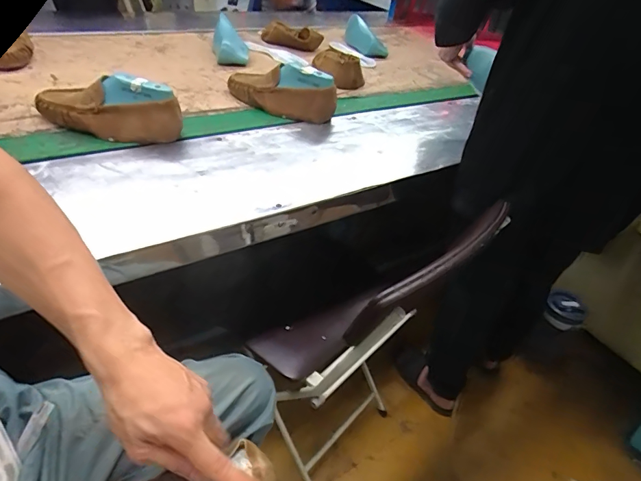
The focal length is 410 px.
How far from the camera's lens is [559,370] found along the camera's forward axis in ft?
4.579

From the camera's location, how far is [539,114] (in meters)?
0.651

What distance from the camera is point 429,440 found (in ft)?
3.840

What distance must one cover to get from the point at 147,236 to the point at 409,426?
0.940 metres

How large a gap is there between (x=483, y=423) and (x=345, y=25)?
1.541m

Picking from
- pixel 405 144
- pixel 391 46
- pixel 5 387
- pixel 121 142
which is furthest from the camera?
pixel 391 46

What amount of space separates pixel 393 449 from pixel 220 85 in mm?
1091

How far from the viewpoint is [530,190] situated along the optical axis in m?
0.856

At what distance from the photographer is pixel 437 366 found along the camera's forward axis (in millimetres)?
1238

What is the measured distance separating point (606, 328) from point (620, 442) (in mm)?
340

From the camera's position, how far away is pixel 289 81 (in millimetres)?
941

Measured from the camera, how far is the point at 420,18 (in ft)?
5.432

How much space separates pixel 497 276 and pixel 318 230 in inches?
19.71

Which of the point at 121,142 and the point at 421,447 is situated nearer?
the point at 121,142

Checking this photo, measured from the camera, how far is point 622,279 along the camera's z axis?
120.3 cm

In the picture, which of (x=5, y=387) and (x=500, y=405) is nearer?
(x=5, y=387)

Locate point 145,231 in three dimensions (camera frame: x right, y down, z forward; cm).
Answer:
(-27.4, -1.4, 64.4)

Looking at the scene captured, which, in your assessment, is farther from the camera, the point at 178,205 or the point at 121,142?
the point at 121,142

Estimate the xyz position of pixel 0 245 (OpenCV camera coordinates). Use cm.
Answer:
(-28.0, 0.4, 35.9)

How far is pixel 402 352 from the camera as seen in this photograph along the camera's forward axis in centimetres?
127.0

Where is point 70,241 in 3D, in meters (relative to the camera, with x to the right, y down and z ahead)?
(-0.237, 0.001, 0.390)

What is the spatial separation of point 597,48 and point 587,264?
40.07 inches

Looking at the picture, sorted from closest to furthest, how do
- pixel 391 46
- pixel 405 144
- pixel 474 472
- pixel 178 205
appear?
1. pixel 178 205
2. pixel 405 144
3. pixel 474 472
4. pixel 391 46
